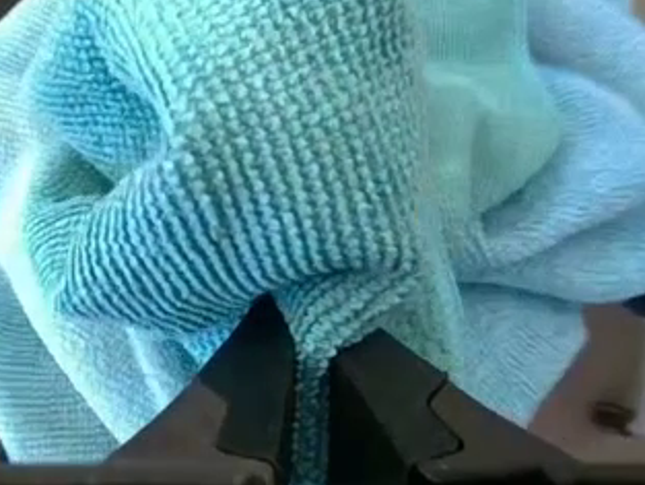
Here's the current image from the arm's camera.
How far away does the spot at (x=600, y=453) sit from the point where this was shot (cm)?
101.5 centimeters

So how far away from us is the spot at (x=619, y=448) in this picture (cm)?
101.3 centimeters

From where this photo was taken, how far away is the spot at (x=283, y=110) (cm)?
9.0 centimeters

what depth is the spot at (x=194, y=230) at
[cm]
8.9 centimeters

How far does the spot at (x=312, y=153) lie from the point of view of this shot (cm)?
9.0 centimeters

